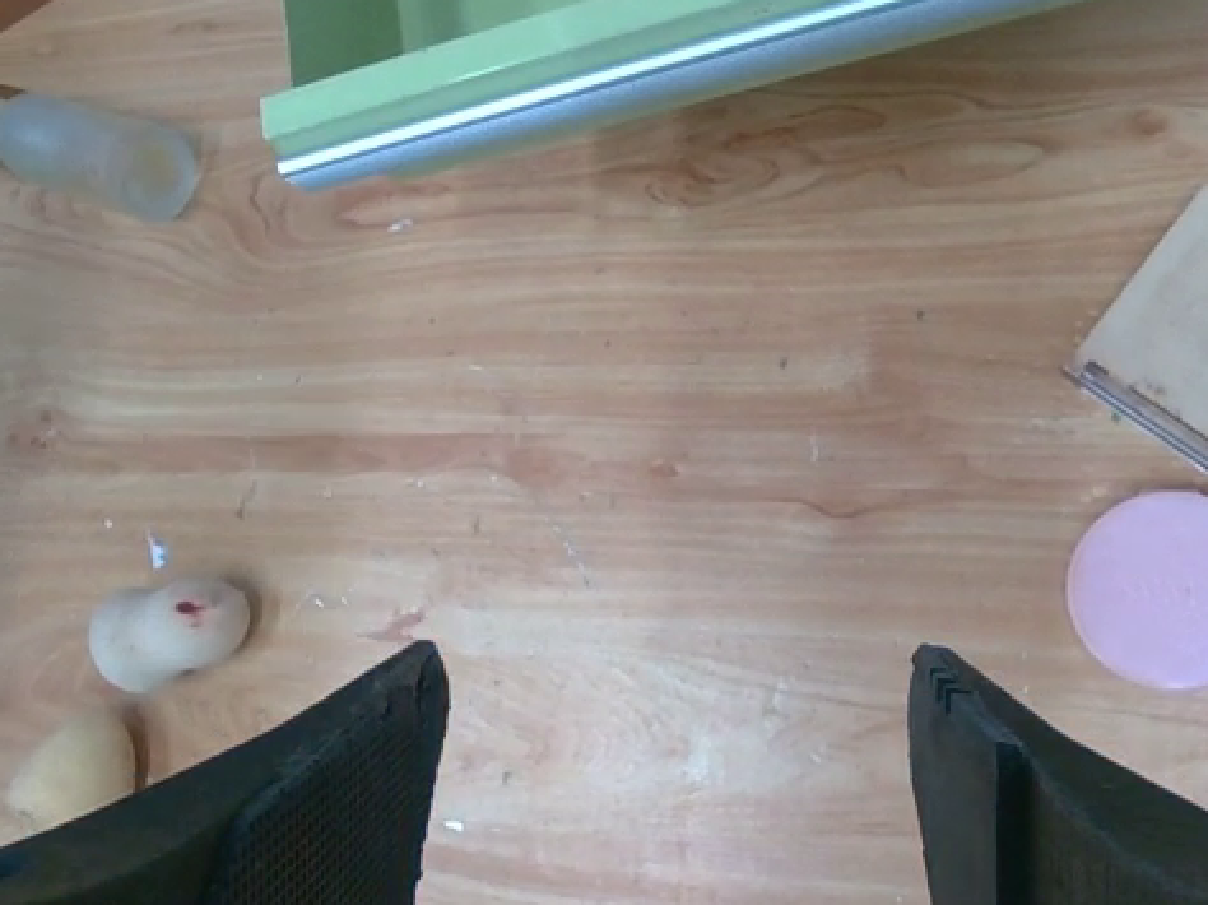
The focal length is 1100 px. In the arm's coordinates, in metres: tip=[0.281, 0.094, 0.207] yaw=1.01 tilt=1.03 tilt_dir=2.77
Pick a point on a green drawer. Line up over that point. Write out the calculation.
Green drawer: at (490, 34)
Going straight down, the gripper lands at: (896, 676)
Offset right in the picture ≈ -0.067 m
Offset up in the picture ≈ 0.140 m
Picture right, in the arm's axes = (cos(yaw), sin(yaw)) = (cos(1.01), sin(1.01)) = (0.532, 0.847)
Picture up, in the arm's axes = (-sin(yaw), cos(yaw)) = (-0.847, 0.532)
Move = offset right · picture right + offset up · picture up = -0.067 · (0.532, 0.847) + 0.140 · (-0.847, 0.532) = (-0.154, 0.018) m
Goal = tip + move = (0.281, 0.094) + (-0.154, 0.018) = (0.127, 0.112) m
Length of the move = √((-0.154)² + 0.018²) = 0.155 m
Lined up already (within 0.02 m)? 0.155 ≥ 0.02, so no
